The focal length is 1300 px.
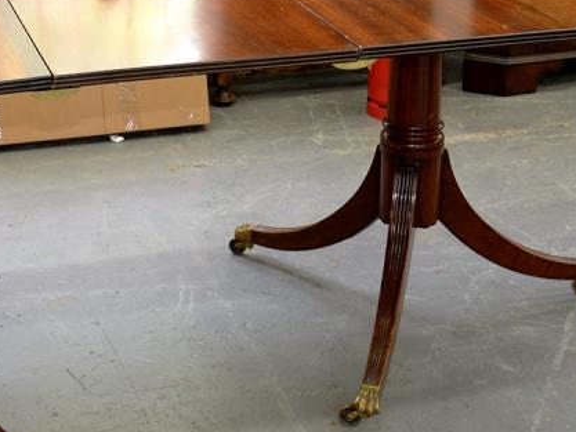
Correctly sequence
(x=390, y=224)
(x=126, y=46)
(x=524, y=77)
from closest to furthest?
(x=126, y=46) < (x=390, y=224) < (x=524, y=77)

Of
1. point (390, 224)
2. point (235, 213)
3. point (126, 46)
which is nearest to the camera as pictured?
point (126, 46)

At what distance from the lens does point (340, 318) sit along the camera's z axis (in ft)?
9.12

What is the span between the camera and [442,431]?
2373 millimetres

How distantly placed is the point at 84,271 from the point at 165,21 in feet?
3.57

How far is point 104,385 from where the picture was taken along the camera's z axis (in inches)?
98.0

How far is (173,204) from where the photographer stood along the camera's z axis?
3.34 m

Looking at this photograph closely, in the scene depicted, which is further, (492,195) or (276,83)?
(276,83)

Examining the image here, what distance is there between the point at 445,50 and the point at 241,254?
1.21m

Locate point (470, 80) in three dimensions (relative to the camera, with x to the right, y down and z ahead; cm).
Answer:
(58, -44, 429)

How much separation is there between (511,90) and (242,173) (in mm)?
1110

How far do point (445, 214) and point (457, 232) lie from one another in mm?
53

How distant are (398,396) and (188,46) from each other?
2.98 ft

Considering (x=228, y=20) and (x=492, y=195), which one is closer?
(x=228, y=20)

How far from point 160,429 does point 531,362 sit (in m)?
0.76

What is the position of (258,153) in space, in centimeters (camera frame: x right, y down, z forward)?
(-8, -18, 370)

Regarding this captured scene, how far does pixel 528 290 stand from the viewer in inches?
115

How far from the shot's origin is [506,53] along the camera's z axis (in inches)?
166

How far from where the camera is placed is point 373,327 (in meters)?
2.68

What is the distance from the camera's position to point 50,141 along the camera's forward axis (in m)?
3.78

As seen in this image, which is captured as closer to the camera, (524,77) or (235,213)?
(235,213)

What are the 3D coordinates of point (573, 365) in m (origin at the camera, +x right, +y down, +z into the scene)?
(0.55, 0.29, 2.61)

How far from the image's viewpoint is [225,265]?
3006mm
